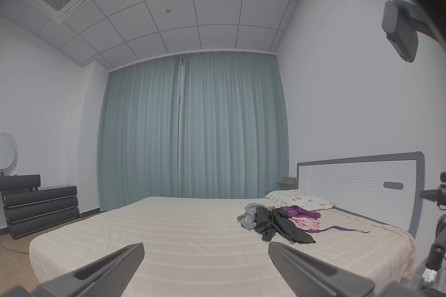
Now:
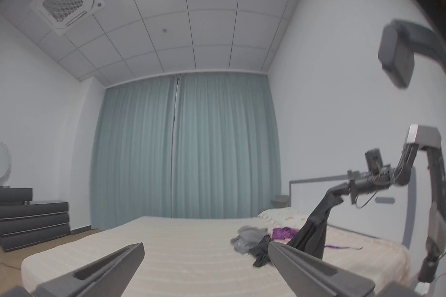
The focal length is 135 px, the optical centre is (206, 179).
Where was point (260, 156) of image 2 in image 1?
[267, 138]
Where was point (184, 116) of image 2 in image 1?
[190, 96]
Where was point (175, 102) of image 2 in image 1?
[181, 82]
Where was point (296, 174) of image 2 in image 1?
[304, 156]
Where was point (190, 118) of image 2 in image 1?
[196, 98]
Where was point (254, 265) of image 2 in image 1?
[262, 239]
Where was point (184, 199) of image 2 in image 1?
[191, 179]
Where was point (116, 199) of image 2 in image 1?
[123, 181]
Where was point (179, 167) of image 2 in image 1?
[185, 148]
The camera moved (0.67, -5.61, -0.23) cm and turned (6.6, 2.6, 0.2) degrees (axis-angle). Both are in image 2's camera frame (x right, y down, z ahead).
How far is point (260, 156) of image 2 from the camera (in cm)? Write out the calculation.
In image 1: (267, 138)
Lens distortion: too large to triangulate
Depth ≈ 199.0 cm
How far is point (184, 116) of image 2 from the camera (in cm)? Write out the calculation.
In image 1: (190, 96)
Lens distortion: too large to triangulate
Depth ≈ 205.8 cm
